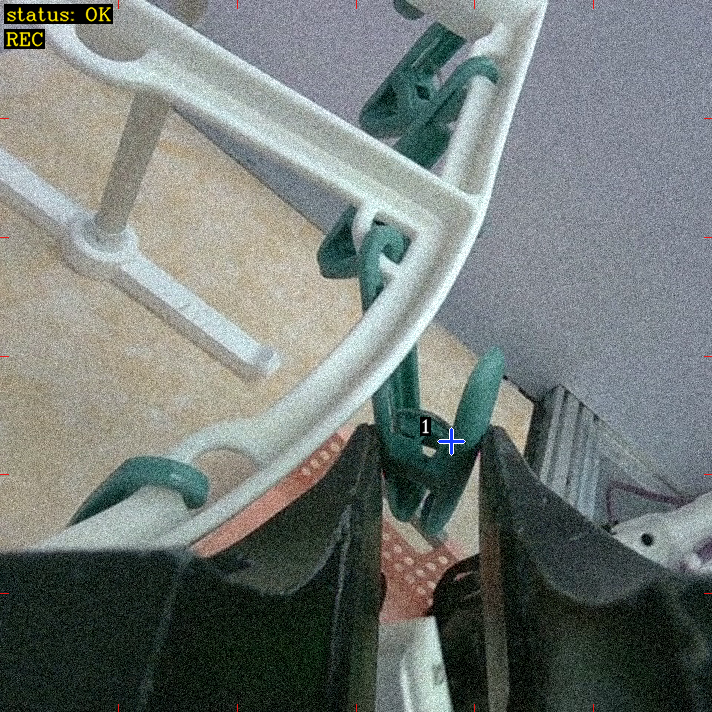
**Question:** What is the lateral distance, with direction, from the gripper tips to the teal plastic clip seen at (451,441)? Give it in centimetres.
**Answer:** right 0.4 cm

